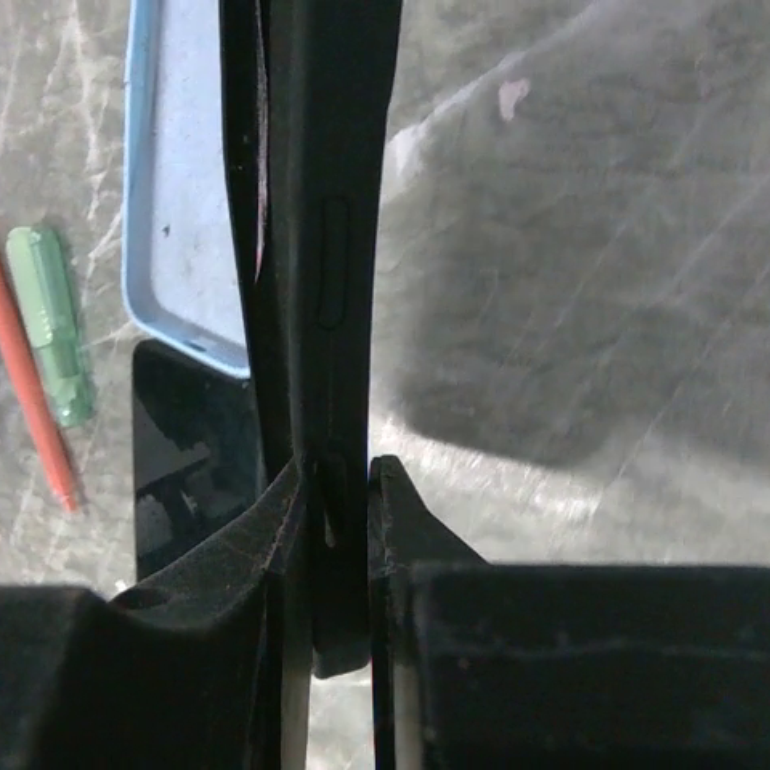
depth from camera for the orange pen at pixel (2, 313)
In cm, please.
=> 31.3 cm
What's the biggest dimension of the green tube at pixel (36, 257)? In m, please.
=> 0.084 m
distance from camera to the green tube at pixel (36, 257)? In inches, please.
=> 11.0 in
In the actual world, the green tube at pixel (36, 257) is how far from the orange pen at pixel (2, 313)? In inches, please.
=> 2.0 in
